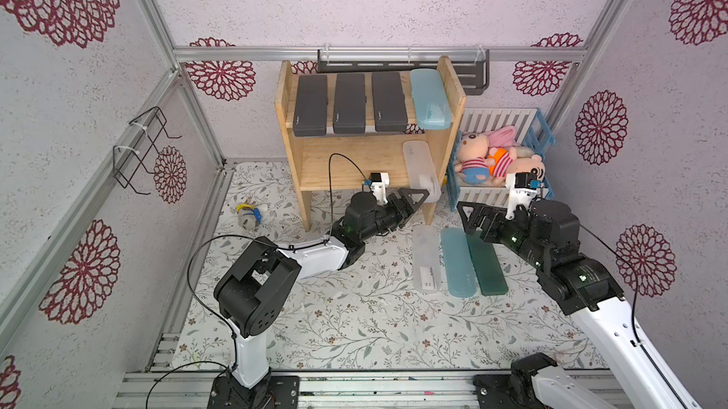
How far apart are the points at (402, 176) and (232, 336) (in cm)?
56.8
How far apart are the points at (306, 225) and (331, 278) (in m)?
0.183
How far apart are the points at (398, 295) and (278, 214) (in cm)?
46.6
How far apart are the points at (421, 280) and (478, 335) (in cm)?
19.2
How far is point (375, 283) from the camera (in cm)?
93.0
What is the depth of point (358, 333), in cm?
84.4
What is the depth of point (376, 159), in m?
0.946
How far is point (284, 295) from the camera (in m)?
0.512
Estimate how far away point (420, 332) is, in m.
0.849
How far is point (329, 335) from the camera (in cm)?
84.2
